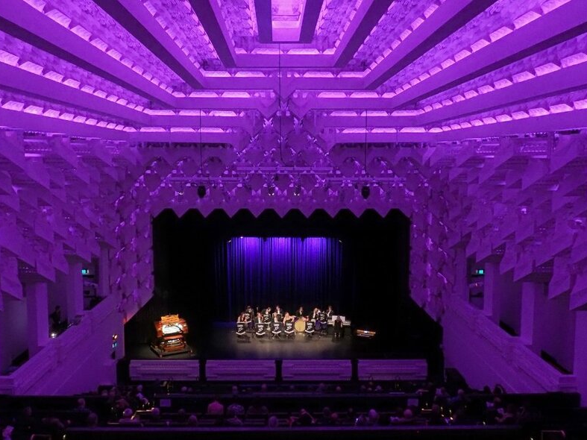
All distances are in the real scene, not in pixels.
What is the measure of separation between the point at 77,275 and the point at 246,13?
34.8ft

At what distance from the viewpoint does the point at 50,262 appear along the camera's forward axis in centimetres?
1088

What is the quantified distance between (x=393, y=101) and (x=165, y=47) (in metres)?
4.58

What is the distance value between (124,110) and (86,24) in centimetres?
352

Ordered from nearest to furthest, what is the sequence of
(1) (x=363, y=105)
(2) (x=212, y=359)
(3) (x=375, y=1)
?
(3) (x=375, y=1) → (1) (x=363, y=105) → (2) (x=212, y=359)

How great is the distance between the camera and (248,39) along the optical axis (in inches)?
269

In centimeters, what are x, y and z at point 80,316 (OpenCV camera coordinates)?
(-572, 260, 1395)

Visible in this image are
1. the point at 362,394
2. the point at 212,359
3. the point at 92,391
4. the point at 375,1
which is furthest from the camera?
the point at 212,359

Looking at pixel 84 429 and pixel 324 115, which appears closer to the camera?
pixel 84 429

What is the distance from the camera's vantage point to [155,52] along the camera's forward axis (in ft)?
16.3

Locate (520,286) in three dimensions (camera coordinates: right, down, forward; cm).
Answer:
(705, 205, 1628)

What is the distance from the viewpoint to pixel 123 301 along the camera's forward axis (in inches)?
673

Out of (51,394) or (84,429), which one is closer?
(84,429)

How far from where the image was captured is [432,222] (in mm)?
16835

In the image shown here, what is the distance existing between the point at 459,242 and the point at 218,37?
1165 cm

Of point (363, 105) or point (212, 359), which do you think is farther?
point (212, 359)

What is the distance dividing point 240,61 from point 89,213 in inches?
298

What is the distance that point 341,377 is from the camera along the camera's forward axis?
17.2m

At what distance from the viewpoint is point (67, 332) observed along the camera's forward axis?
510 inches

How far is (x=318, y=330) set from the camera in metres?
19.9

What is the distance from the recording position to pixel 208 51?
7237 mm

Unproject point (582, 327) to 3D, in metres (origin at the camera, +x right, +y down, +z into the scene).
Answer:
(5.43, 2.02, 9.88)

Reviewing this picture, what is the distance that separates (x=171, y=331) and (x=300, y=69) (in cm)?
1282
